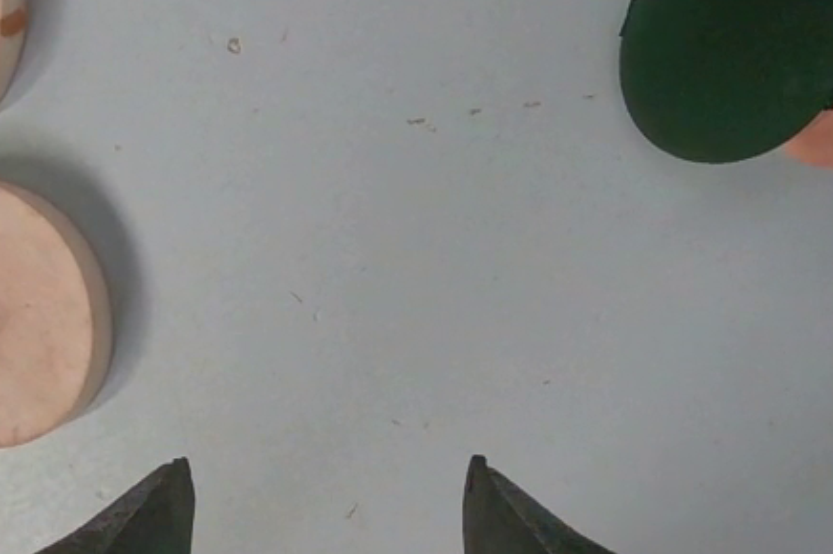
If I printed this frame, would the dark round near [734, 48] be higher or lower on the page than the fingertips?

higher

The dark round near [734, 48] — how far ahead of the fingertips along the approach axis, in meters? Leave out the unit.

0.102

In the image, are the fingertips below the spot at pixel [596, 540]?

no

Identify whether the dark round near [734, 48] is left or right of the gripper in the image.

right

